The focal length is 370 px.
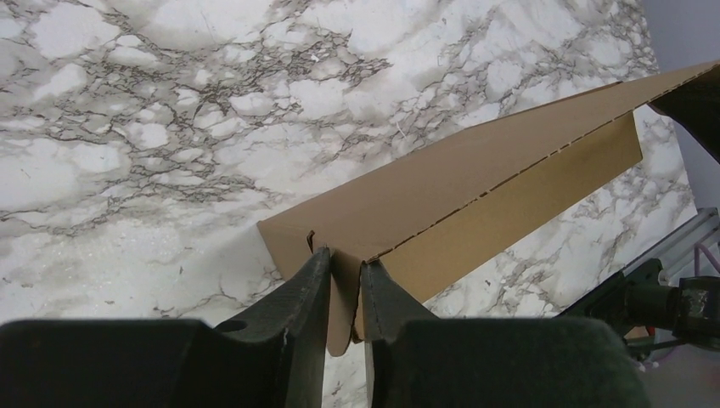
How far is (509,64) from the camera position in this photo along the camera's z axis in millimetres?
495

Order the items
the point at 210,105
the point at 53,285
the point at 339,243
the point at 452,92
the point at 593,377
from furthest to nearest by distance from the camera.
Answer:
the point at 452,92, the point at 210,105, the point at 53,285, the point at 339,243, the point at 593,377

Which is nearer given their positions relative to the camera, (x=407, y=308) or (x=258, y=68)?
(x=407, y=308)

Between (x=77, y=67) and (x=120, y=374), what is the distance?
35.6 cm

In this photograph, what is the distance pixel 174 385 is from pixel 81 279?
0.326 m

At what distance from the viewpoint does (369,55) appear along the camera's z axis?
404mm

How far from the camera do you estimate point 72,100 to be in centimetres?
28.8

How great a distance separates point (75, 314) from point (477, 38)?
515mm

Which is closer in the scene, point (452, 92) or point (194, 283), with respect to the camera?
point (194, 283)

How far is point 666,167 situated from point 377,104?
578 mm

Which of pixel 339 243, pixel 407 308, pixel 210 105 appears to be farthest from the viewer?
pixel 210 105

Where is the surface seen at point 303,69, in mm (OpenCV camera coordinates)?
(-61, -141, 371)

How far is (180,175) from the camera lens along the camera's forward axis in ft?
1.042

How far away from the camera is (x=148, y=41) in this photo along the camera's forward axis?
31.3cm

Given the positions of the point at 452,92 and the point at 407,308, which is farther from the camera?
the point at 452,92

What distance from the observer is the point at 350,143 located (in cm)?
38.7

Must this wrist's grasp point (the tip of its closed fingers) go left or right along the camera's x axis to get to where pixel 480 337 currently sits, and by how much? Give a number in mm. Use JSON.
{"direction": "right", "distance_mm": 18}

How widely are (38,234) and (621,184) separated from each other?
0.731 meters

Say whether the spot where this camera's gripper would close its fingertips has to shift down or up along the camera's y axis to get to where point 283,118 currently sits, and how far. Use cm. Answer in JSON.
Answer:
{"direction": "up", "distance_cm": 10.6}

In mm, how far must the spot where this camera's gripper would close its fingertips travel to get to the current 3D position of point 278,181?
221

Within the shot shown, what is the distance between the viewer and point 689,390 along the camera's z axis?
580 millimetres

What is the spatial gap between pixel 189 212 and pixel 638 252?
66.4 cm

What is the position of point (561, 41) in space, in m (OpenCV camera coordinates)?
(0.297, -0.250, 0.546)

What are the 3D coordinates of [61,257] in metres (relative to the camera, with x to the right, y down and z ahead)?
(-0.231, 0.038, 0.279)

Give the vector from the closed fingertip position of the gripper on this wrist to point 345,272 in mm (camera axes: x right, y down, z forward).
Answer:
(1, 4, -16)

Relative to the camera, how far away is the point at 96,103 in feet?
0.966

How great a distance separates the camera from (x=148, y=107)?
0.310m
